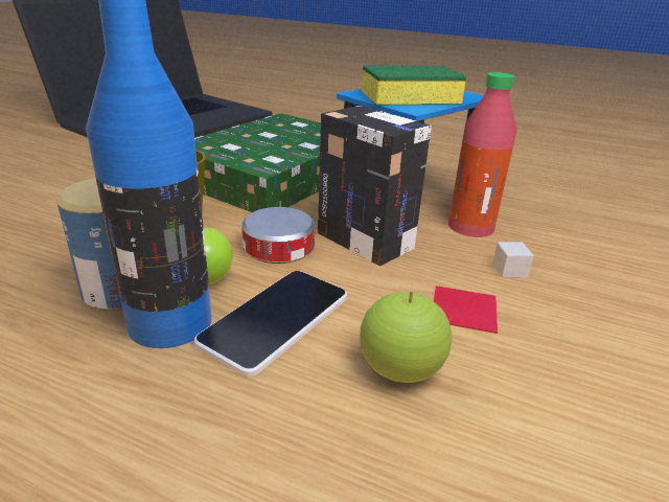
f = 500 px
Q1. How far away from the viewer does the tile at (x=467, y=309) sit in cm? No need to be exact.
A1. 50 centimetres.

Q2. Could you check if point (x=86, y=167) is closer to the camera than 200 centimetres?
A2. Yes.

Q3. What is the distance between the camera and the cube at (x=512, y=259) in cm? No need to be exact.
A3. 55 centimetres.

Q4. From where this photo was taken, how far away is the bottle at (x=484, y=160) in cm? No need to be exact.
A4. 60 centimetres.

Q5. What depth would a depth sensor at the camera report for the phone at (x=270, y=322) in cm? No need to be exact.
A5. 46 centimetres.

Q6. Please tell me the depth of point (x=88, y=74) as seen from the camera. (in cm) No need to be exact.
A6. 100 centimetres.

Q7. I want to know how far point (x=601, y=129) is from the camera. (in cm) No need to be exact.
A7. 113 centimetres.

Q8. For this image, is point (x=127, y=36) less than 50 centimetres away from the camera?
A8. Yes.

